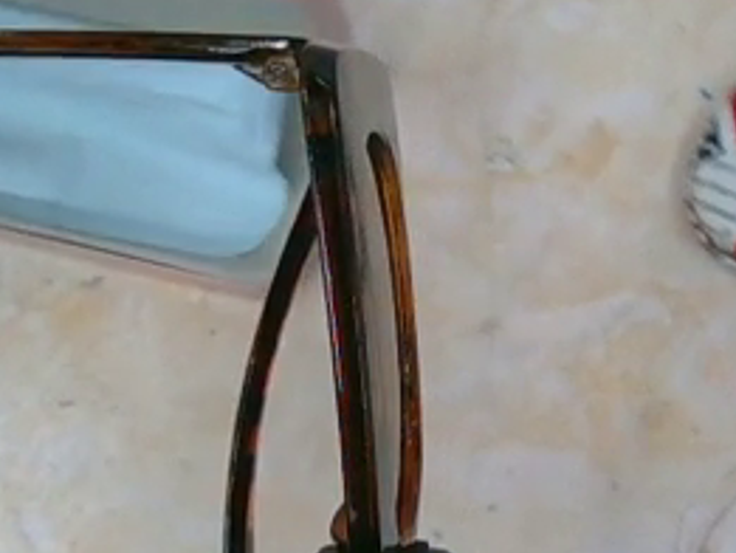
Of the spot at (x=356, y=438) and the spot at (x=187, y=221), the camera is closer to the spot at (x=356, y=438).
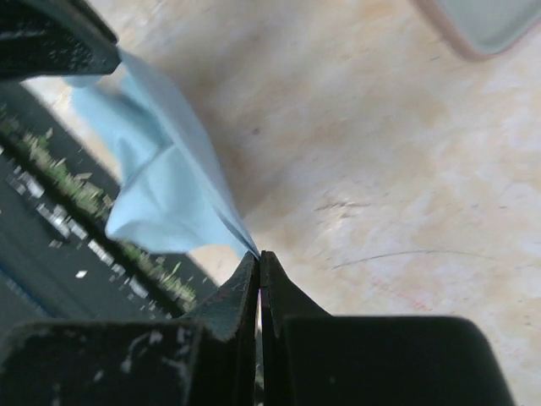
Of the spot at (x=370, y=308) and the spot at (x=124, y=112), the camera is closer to the spot at (x=124, y=112).
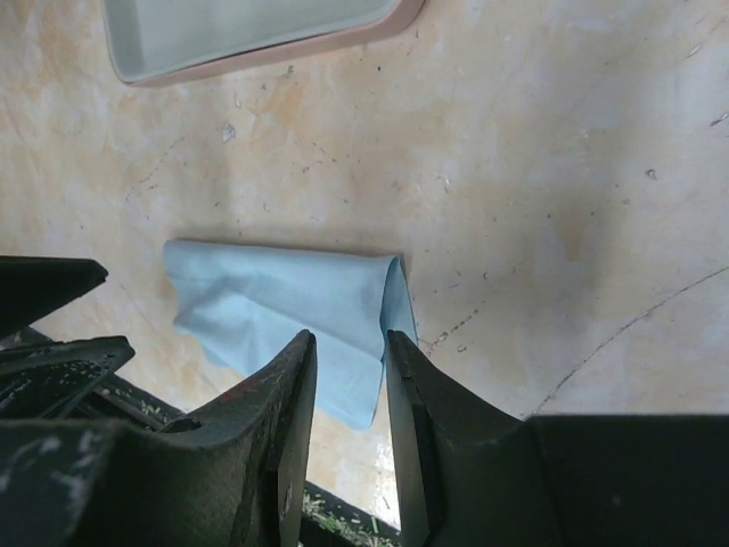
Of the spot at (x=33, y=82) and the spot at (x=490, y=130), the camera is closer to the spot at (x=490, y=130).
